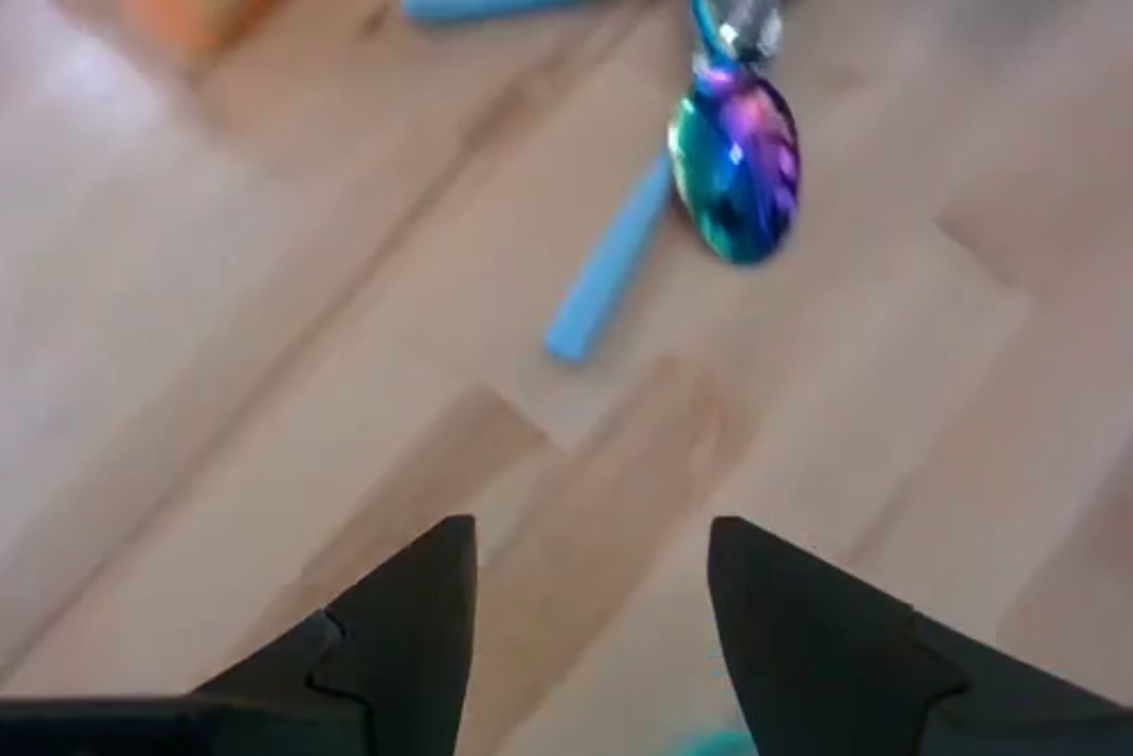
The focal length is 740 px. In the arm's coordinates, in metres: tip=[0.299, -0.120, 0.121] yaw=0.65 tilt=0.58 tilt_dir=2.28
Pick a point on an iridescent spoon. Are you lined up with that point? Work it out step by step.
Iridescent spoon: pixel (738, 167)
Spot straight below the gripper: (576, 570)
Offset right in the image ≈ 0.055 m
Offset up in the image ≈ 0.130 m
Image right, in the arm's axes = (cos(yaw), sin(yaw)) = (cos(0.65), sin(0.65)) = (0.796, 0.605)
Image up, in the arm's axes = (-sin(yaw), cos(yaw)) = (-0.605, 0.796)
Move = offset right * image right + offset up * image up = 0.055 * (0.796, 0.605) + 0.130 * (-0.605, 0.796) = (-0.035, 0.137) m
New position = tip + move = (0.299, -0.120) + (-0.035, 0.137) = (0.264, 0.017) m
Distance to move = sqrt((-0.035)^2 + 0.137^2) = 0.141 m
Lined up (within 0.02 m)? 0.141 >= 0.02, so no
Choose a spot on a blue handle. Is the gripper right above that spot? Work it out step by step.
Blue handle: pixel (606, 259)
Spot straight below the gripper: (576, 570)
Offset right in the image ≈ 0.011 m
Offset up in the image ≈ 0.104 m
Image right, in the arm's axes = (cos(yaw), sin(yaw)) = (cos(0.65), sin(0.65)) = (0.796, 0.605)
Image up, in the arm's axes = (-sin(yaw), cos(yaw)) = (-0.605, 0.796)
Move = offset right * image right + offset up * image up = 0.011 * (0.796, 0.605) + 0.104 * (-0.605, 0.796) = (-0.054, 0.089) m
New position = tip + move = (0.299, -0.120) + (-0.054, 0.089) = (0.245, -0.031) m
Distance to move = sqrt((-0.054)^2 + 0.089^2) = 0.104 m
Lined up (within 0.02 m)? 0.104 >= 0.02, so no
